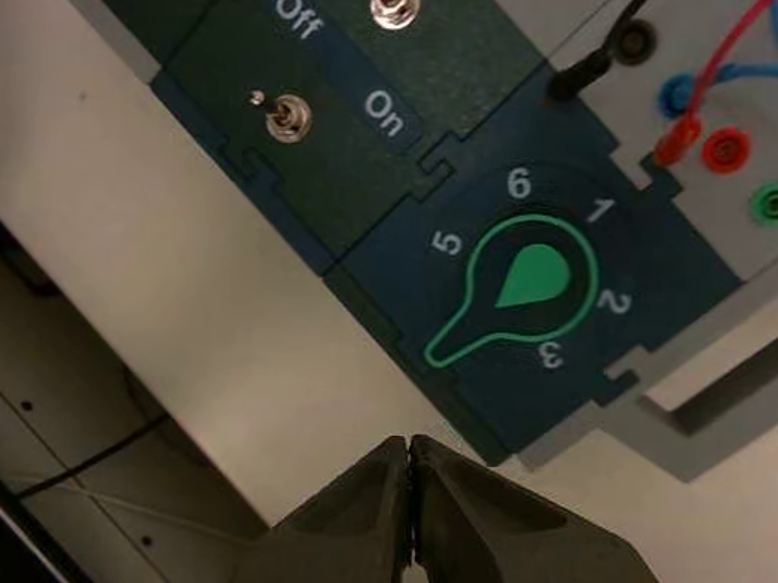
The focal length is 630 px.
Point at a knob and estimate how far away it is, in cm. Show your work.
Location: (516, 284)
Endpoints: (491, 229), (519, 341)
Span in the image = √((519 − 491)² + (341 − 229)²) = 115 px
True span ≈ 3.8 cm
Distance = focal length × true span / span in the image = 630 × 3.8 / 115 = 20.8 cm
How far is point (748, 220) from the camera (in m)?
0.204
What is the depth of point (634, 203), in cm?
21.1
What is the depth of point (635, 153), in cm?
20.8
